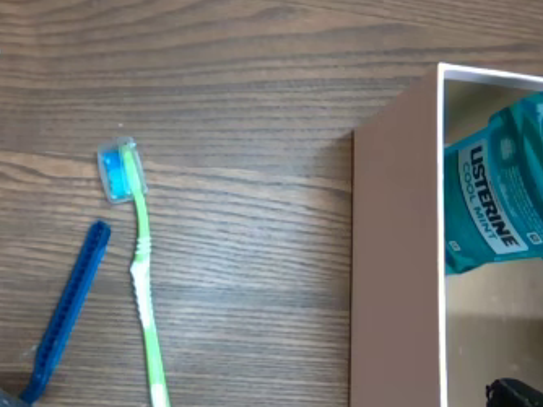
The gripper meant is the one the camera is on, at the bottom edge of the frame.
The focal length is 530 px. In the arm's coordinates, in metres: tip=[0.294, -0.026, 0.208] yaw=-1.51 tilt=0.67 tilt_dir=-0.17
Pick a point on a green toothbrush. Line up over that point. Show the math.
Green toothbrush: pixel (117, 158)
Going straight down, the gripper lands at: (159, 341)
Offset right in the picture ≈ -0.029 m
Offset up in the picture ≈ 0.104 m
Picture right, in the arm's axes = (cos(yaw), sin(yaw)) = (cos(-1.51), sin(-1.51)) = (0.061, -0.998)
Picture up, in the arm's axes = (-sin(yaw), cos(yaw)) = (0.998, 0.061)
Move = offset right * picture right + offset up * picture up = -0.029 * (0.061, -0.998) + 0.104 * (0.998, 0.061) = (0.102, 0.035) m
New position = tip + move = (0.294, -0.026) + (0.102, 0.035) = (0.396, 0.009) m
Distance to move = sqrt(0.102^2 + 0.035^2) = 0.108 m
Already lined up (within 0.02 m)? 0.108 >= 0.02, so no
